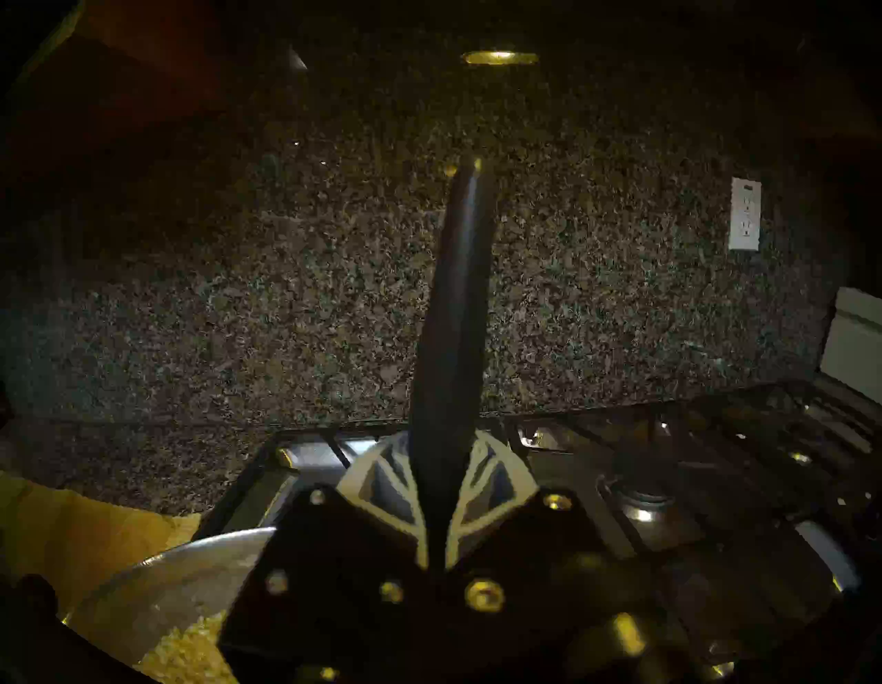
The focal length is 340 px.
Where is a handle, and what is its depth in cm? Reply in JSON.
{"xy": [448, 378], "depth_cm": 9.6}
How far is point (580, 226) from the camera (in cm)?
44.4
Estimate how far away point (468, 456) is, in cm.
10.1
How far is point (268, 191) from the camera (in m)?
0.414
